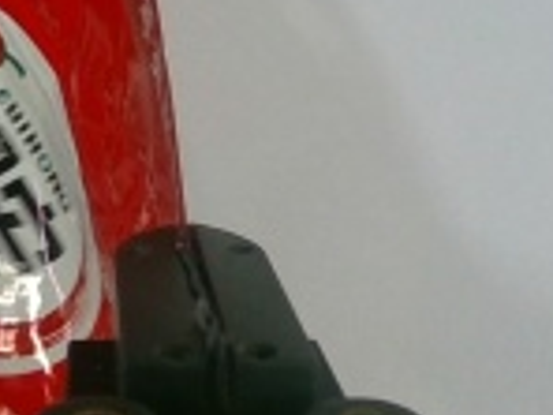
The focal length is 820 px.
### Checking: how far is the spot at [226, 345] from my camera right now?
About 8.6 cm.

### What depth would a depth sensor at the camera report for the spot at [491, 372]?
About 16.7 cm.

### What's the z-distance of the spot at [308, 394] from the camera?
About 8.4 cm.

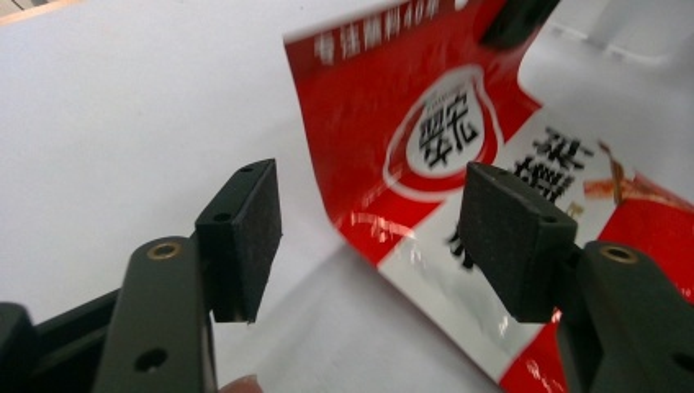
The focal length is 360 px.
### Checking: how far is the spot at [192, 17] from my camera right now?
About 28.3 cm.

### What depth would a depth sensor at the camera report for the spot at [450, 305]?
About 14.1 cm.

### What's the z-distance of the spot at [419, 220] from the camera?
About 16.7 cm.

